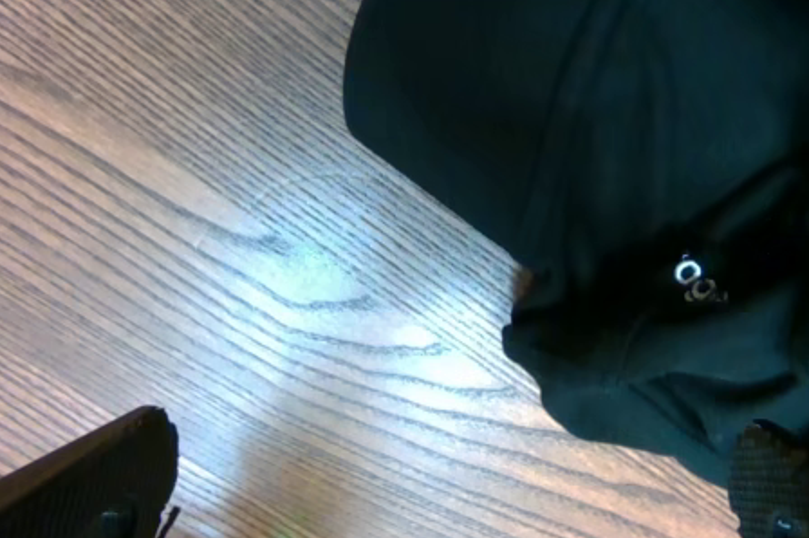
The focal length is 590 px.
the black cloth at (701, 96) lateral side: Right.
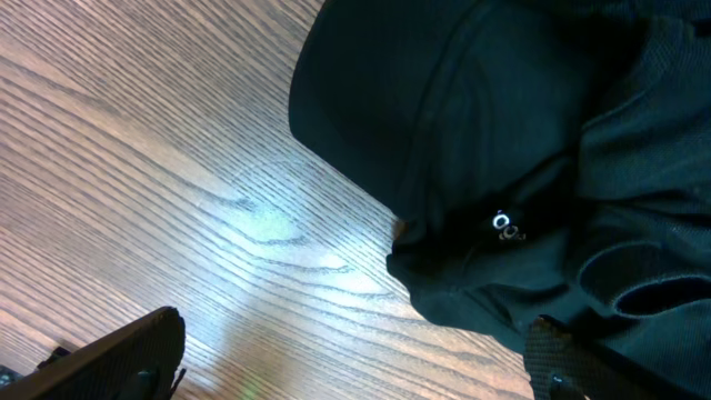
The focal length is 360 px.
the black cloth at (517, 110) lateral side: Right.
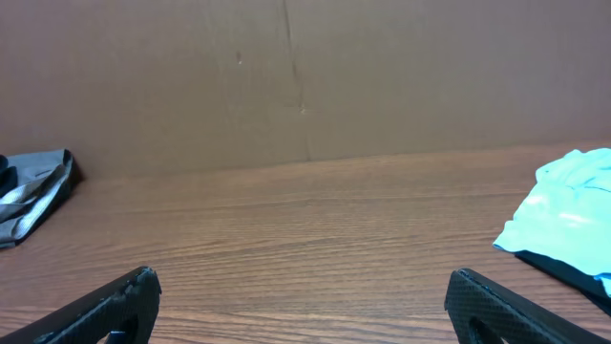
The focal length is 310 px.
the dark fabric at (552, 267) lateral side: Right.
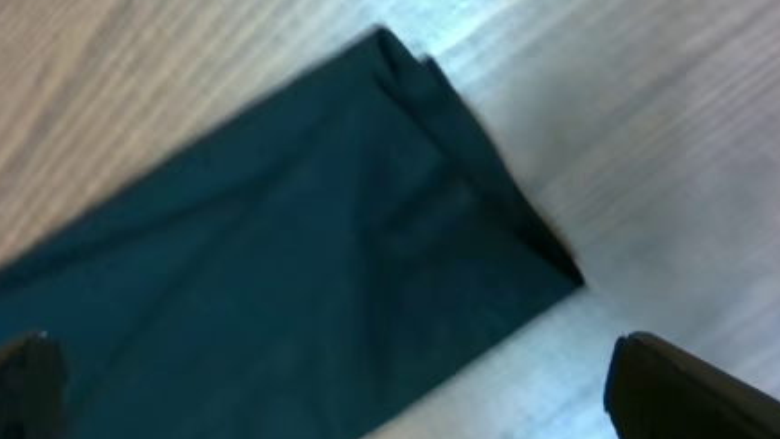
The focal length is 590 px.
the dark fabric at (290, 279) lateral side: Left.
